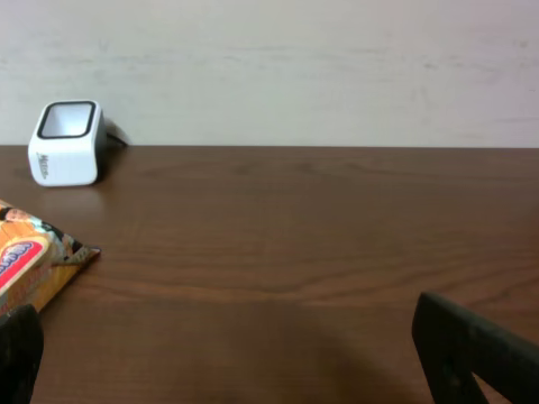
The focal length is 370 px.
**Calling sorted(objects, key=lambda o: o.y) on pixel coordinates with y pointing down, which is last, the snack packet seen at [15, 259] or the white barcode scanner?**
the snack packet

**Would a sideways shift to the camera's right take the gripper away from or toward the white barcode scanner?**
away from

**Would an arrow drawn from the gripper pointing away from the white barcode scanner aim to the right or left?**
right

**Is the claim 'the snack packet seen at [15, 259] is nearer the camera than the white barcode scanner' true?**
yes

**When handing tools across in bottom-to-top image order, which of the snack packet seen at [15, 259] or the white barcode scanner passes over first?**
the snack packet

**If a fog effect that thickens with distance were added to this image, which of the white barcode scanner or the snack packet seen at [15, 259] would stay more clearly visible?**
the snack packet

